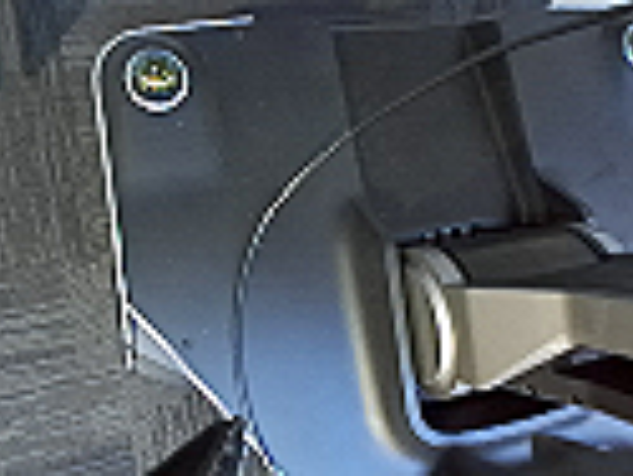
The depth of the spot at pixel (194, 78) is 16.1 in.
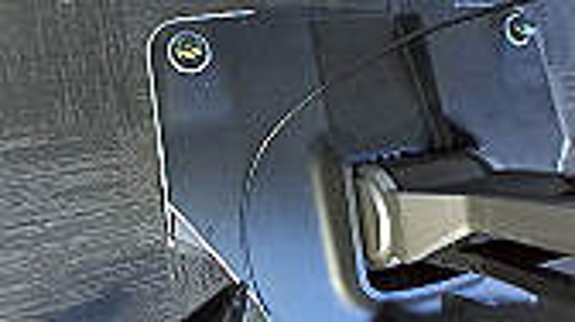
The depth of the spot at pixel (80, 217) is 24.2 in.
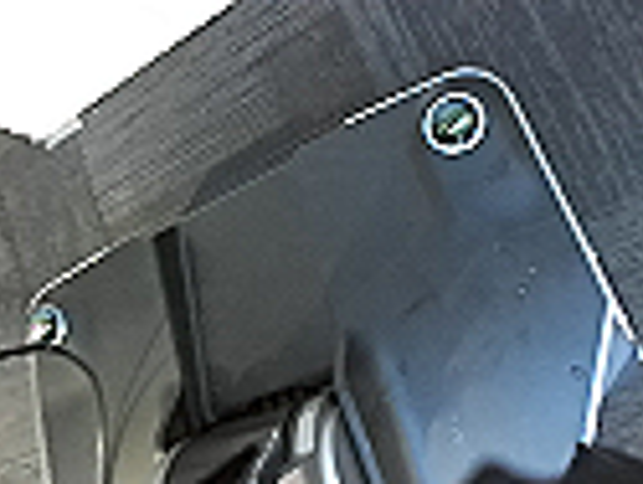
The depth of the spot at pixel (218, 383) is 19.8 in.
